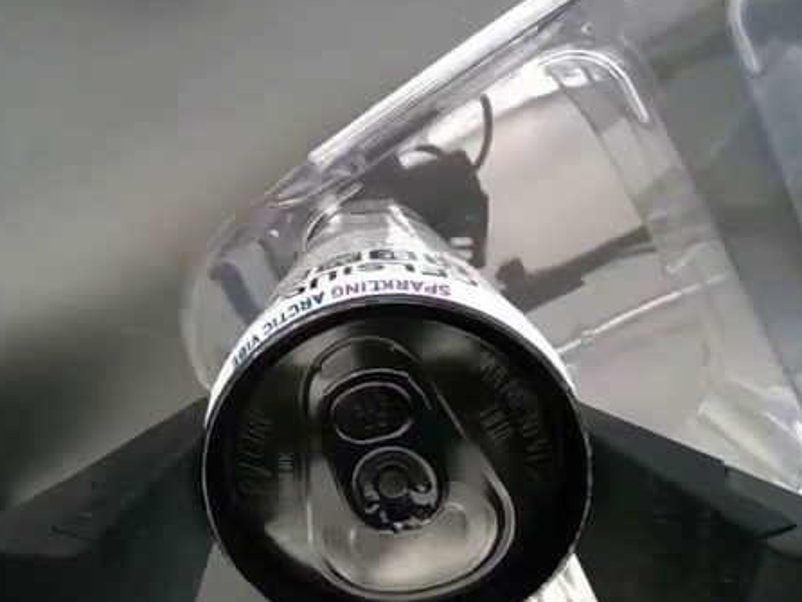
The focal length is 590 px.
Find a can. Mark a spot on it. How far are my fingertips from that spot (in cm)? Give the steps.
Where the fingertips would meet: pixel (380, 424), depth ~ 11.0 cm
Can: pixel (396, 451), depth ~ 8.2 cm
Forward = object depth - fingertip depth = 8.2 - 11.0 = -2.8 cm
Right of the fingertips ~ 0.0 cm
Down from the fingertips ~ -0.1 cm
Total distance = sqrt(forward**2 + right**2 + down**2) = sqrt((-2.8)**2 + 0.0**2 + (-0.1)**2) = 2.8 cm
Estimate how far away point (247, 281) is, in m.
0.24
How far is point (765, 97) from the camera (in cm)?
20.4
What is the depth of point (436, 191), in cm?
22.1
